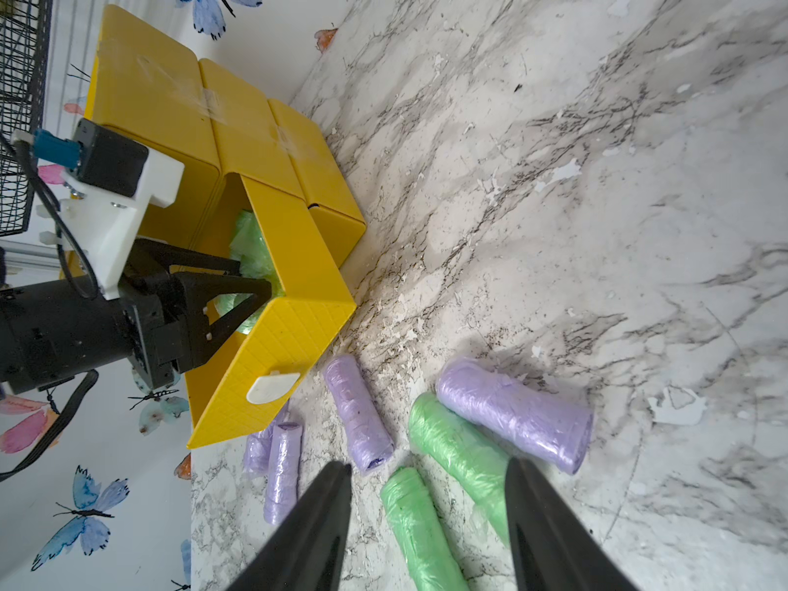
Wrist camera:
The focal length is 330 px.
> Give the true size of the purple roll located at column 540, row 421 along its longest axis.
103 mm
